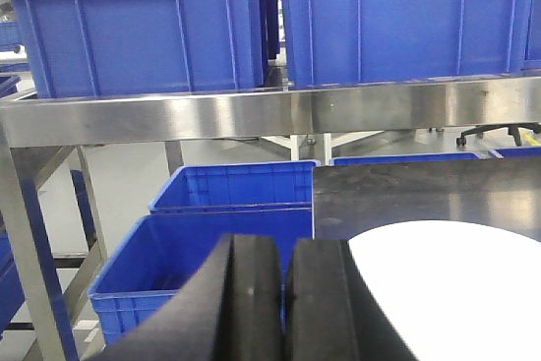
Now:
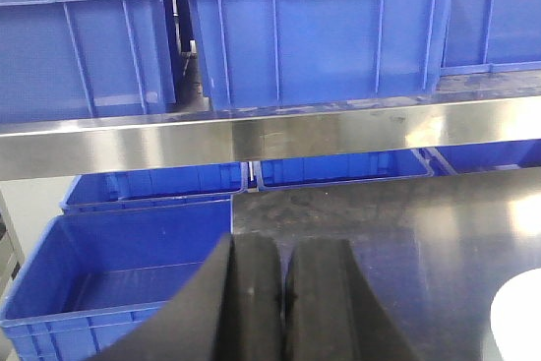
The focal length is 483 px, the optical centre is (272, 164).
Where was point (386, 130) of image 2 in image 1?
[468, 104]
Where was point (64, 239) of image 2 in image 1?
[150, 236]
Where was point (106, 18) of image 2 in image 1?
[209, 1]
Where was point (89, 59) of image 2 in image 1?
[191, 39]
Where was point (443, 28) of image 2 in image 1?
[526, 9]
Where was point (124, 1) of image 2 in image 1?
out of view
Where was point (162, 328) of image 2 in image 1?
on the gripper
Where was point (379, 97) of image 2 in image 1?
[461, 75]
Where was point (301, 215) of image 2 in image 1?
[381, 181]
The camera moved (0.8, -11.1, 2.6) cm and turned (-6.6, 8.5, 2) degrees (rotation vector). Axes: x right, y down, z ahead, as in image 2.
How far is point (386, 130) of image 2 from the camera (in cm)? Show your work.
In image 1: (468, 104)
Lens distortion: small
Without the rotation = (468, 104) rotated by (6.6, -8.5, -2) degrees = (389, 45)
Shift in y = 45 − 130 = -85 px
Pixels from centre = 45 − 164 = -119 px
Depth = (focal length × move down − pixels from centre × move ahead) / shift = (483 × (-11.1) − (-119) × 2.6) / (-85) = (-5361.3 − (-309.4)) / (-85) = -5051.9 / (-85) = 59.4 cm
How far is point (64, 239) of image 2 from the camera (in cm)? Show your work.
In image 1: (150, 236)
Lens distortion: small
Without the rotation = (150, 236) rotated by (6.6, -8.5, -2) degrees = (74, 188)
Shift in y = 188 − 239 = -51 px
Pixels from centre = 188 − 164 = 24 px
Depth = (focal length × move down − pixels from centre × move ahead) / shift = (483 × (-11.1) − 24 × 2.6) / (-51) = (-5361.3 − 62.4) / (-51) = -5423.7 / (-51) = 106.3 cm
